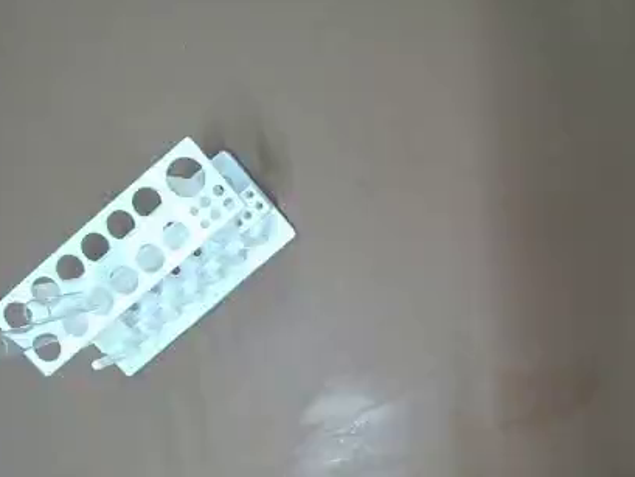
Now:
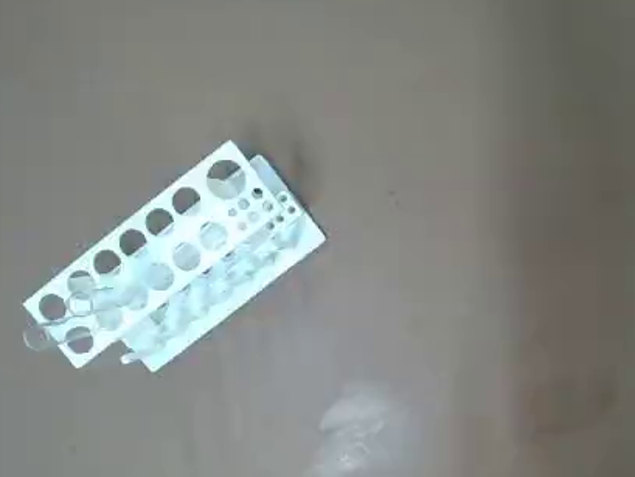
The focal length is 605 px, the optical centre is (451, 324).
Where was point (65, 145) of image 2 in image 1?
[26, 149]
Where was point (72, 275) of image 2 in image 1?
[35, 282]
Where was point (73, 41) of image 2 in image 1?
[27, 41]
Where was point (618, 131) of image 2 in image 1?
[590, 109]
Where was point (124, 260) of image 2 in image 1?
[88, 264]
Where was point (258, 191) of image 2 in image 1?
[219, 188]
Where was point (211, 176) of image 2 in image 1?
[173, 174]
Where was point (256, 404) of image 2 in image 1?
[236, 404]
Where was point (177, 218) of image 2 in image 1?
[139, 219]
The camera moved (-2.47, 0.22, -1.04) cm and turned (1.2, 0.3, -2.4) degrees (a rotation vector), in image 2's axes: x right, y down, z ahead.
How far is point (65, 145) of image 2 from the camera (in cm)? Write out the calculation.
Match in image 1: (26, 149)
Lens distortion: small
Without the rotation = (26, 149) rotated by (-1.2, -0.3, 2.4) degrees = (31, 144)
Shift in x = 31 - 65 = -34 px
Pixels from centre = 31 - 451 = -420 px
Depth = (focal length * move right - pixels from centre * move ahead) / shift = (605 * (-2.47) - (-420) * (-1.04)) / (-34) = (-1494.35 - 436.8) / (-34) = -1931.15 / (-34) = 56.8 cm
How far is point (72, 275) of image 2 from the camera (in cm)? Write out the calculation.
Match in image 1: (35, 282)
Lens distortion: small
Without the rotation = (35, 282) rotated by (-1.2, -0.3, 2.4) degrees = (33, 277)
Shift in x = 33 - 72 = -39 px
Pixels from centre = 33 - 451 = -418 px
Depth = (focal length * move right - pixels from centre * move ahead) / shift = (605 * (-2.47) - (-418) * (-1.04)) / (-39) = (-1494.35 - 434.72) / (-39) = -1929.07 / (-39) = 49.5 cm
